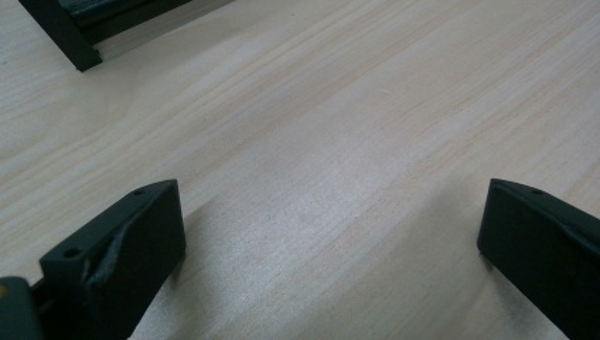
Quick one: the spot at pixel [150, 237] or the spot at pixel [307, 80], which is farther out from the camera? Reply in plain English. The spot at pixel [307, 80] is further.
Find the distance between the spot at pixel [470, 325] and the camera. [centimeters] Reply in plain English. It's about 11.0 cm away.
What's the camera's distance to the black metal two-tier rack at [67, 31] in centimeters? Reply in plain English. The depth is 15.0 cm.
